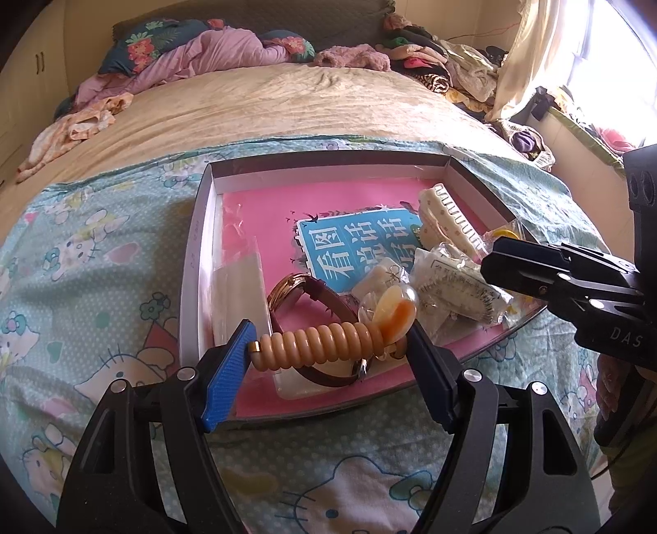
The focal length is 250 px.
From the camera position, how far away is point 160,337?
5.60 inches

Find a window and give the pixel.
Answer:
(615, 62)

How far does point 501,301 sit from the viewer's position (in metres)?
0.133

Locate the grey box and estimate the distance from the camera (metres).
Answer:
(197, 247), 0.160 metres

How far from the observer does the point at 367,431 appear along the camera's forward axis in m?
0.119

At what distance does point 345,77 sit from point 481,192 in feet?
2.737

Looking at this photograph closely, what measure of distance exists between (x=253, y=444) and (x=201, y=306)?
8.8 cm

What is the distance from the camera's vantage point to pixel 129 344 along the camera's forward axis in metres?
0.133

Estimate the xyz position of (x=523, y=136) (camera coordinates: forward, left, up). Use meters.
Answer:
(1.046, -1.186, 0.763)

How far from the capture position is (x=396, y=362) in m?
0.145

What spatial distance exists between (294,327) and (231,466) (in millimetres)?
97

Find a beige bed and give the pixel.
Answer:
(266, 106)

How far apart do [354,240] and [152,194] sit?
233 millimetres

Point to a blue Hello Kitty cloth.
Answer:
(82, 287)

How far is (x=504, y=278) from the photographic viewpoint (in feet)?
0.372

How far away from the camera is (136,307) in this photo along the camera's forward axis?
150 mm

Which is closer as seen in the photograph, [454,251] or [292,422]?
[292,422]

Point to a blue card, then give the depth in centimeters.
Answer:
[358, 241], 21.0 centimeters

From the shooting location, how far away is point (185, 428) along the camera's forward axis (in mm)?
47

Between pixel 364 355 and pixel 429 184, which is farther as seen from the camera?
pixel 429 184

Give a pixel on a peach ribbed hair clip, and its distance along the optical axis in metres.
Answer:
(324,341), 0.102 metres

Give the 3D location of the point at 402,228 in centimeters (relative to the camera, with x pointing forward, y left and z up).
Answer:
(22.8, -6.9, 3.1)
